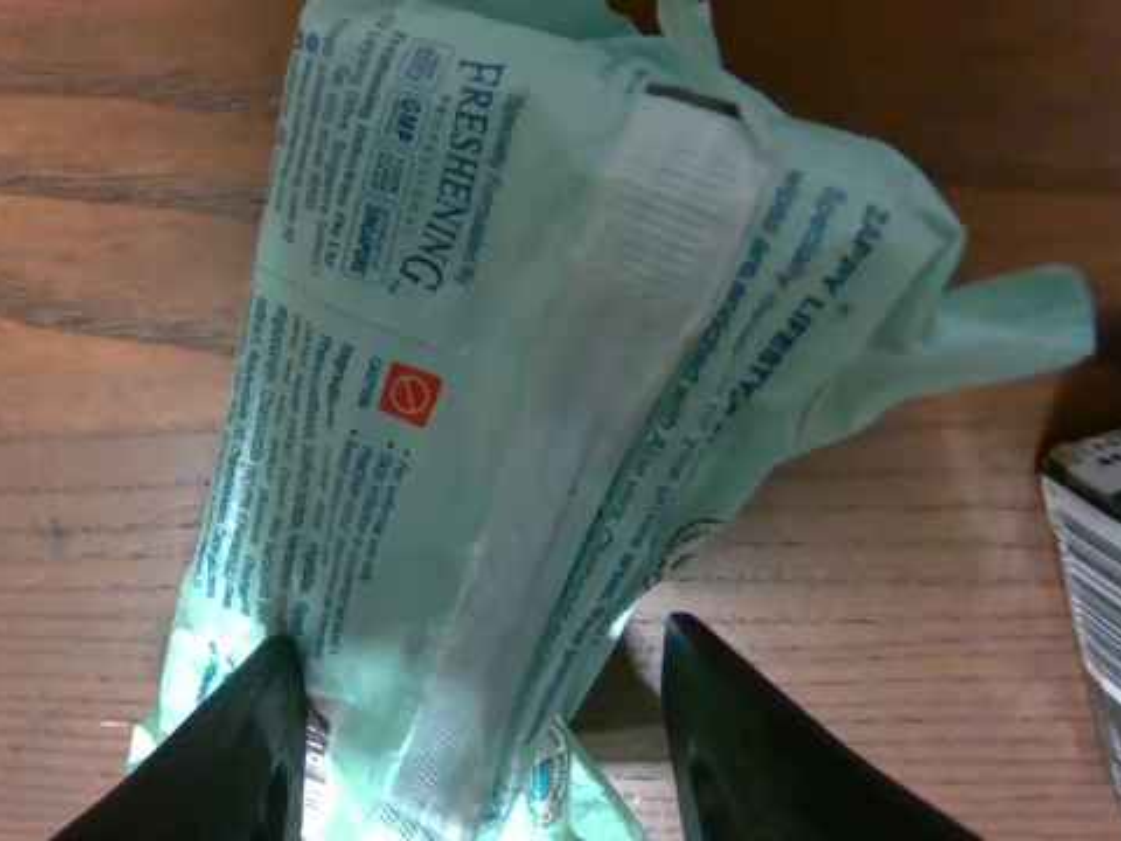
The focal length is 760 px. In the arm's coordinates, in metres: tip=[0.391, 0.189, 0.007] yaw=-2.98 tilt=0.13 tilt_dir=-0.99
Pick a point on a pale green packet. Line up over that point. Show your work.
Pale green packet: at (596, 295)
Spot straight below the gripper: (465, 695)
Error right in the image ~ 0.012 m
Error up in the image ~ 0.052 m
Image right, in the arm's axes = (cos(yaw), sin(yaw)) = (cos(-2.98), sin(-2.98)) = (-0.987, -0.161)
Image up, in the arm's axes = (-sin(yaw), cos(yaw)) = (0.161, -0.987)
Move = error right * image right + error up * image up = 0.012 * (-0.987, -0.161) + 0.052 * (0.161, -0.987) = (-0.003, -0.053) m
Goal = tip + move = (0.391, 0.189) + (-0.003, -0.053) = (0.388, 0.136) m
Length of the move = sqrt((-0.003)**2 + (-0.053)**2) = 0.053 m
Lined up to begin with (within 0.02 m)? 0.053 >= 0.02, so no
